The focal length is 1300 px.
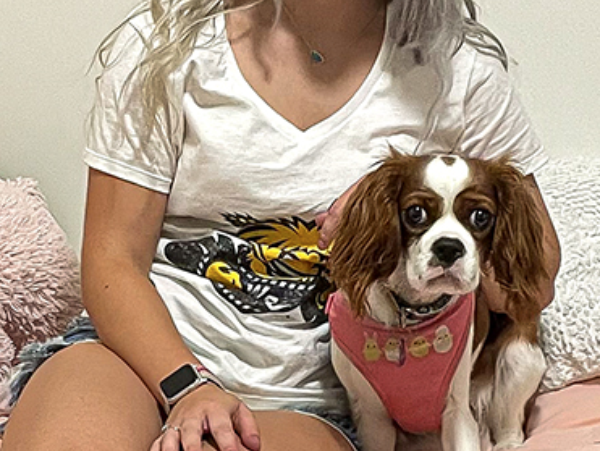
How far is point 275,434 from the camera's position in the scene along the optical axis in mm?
1511

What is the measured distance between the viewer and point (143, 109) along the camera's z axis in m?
1.65

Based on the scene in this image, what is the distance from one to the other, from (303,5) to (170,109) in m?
0.23

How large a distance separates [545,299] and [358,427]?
0.29 meters

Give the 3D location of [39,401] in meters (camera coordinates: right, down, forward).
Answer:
(-0.30, 0.20, 1.49)

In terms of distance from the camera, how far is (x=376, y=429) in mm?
1643

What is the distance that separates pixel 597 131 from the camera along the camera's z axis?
7.16ft

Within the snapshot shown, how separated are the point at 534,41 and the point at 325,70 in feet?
1.86

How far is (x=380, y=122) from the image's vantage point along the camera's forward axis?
1.70 m

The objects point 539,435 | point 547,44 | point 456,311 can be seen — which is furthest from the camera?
point 547,44

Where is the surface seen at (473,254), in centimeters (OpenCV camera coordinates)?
(19, 3, 141)

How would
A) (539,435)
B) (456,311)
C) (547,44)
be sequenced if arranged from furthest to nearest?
(547,44), (539,435), (456,311)

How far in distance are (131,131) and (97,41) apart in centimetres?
59

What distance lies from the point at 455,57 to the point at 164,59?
391mm

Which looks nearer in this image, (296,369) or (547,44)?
(296,369)

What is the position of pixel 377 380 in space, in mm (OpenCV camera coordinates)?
(92, 185, 1560)

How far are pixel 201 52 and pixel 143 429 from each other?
504mm

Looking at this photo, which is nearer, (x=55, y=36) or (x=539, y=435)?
(x=539, y=435)

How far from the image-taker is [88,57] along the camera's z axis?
7.25 ft

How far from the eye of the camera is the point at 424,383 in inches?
60.7

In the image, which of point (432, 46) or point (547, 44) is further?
point (547, 44)

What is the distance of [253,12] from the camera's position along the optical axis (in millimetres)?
1733

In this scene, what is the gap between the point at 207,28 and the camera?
170cm
